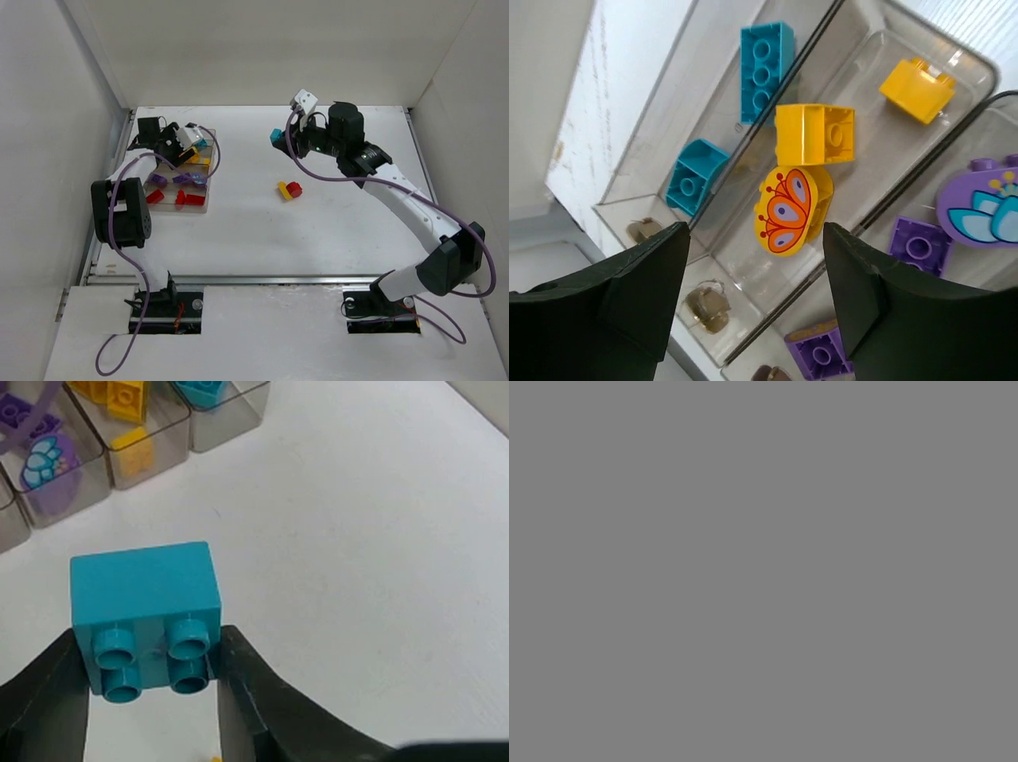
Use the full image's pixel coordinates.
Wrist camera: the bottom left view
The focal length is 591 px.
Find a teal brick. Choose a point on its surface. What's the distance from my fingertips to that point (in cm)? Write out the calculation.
Where the fingertips would meet: pixel (154, 639), depth: about 14.9 cm
Teal brick: pixel (143, 607), depth: about 12.6 cm
Forward = object depth - fingertip depth = 12.6 - 14.9 = -2.3 cm
Right of the fingertips: about -0.2 cm
Down from the fingertips: about -1.0 cm
Total distance = sqrt(forward^2 + right^2 + down^2) = sqrt((-2.3)^2 + (-0.2)^2 + (-1.0)^2) = 2.5 cm
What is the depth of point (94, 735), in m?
0.427
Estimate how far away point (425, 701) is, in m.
0.437
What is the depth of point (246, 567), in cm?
48.3
